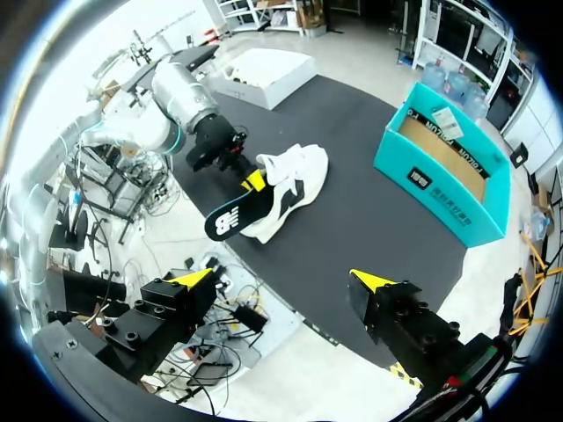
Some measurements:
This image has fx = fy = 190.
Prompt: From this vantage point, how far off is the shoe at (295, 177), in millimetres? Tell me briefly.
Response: The shoe at (295, 177) is at a depth of 409 mm.

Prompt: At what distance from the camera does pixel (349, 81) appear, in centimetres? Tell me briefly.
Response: Looking through the camera, pixel (349, 81) is about 165.4 cm away.

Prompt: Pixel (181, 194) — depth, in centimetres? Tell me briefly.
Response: In this image, the depth of pixel (181, 194) is roughly 155.2 cm.

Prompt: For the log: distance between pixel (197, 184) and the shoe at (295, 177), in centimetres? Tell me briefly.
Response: From pixel (197, 184) to the shoe at (295, 177) it is 34.5 cm.

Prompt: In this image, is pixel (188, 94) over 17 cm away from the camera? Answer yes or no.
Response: Yes

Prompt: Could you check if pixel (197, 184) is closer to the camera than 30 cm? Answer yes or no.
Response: No

